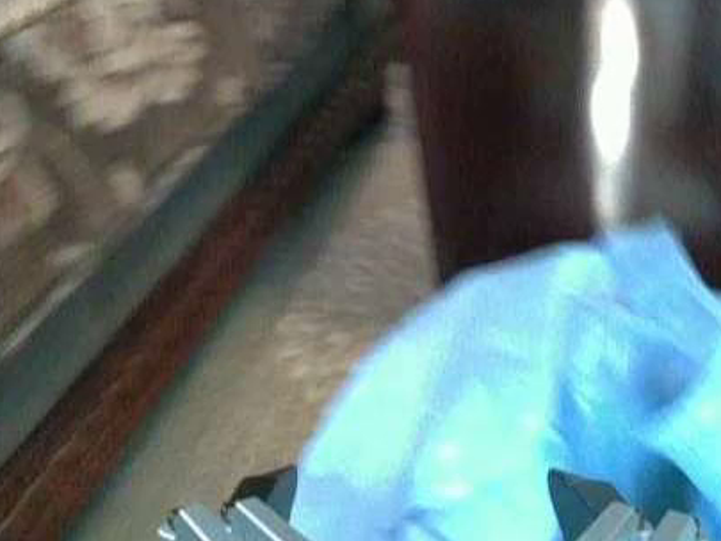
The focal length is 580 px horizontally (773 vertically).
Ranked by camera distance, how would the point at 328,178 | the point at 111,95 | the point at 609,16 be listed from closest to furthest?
the point at 609,16 < the point at 111,95 < the point at 328,178

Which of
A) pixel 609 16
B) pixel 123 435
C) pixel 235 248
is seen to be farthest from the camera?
pixel 235 248

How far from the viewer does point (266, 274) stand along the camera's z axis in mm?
992

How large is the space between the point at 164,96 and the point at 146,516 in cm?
37.0

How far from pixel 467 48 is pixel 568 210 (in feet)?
0.543

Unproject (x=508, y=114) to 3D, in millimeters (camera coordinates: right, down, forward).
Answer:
(154, -121, 596)

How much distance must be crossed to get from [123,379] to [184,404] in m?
0.152

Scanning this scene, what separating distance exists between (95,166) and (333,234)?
51.4 cm

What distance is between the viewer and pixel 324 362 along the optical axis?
819 millimetres

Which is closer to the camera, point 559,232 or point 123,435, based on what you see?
point 559,232

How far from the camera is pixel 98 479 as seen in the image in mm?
652

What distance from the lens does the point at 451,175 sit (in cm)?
64.2

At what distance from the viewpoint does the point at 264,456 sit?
0.728 meters

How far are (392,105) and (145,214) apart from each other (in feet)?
2.381

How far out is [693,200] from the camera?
0.540m

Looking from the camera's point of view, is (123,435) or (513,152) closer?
(513,152)

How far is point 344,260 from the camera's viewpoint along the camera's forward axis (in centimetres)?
97.9

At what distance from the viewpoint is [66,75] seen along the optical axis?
0.557 meters

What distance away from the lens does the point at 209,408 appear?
0.807 m

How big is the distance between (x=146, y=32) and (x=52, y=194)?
0.176 meters

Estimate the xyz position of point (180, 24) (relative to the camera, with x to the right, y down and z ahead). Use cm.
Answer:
(-20.0, -20.7, 66.9)

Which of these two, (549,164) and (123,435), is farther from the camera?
(123,435)

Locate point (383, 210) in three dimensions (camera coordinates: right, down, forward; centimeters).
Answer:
(4.4, -8.1, 105.9)
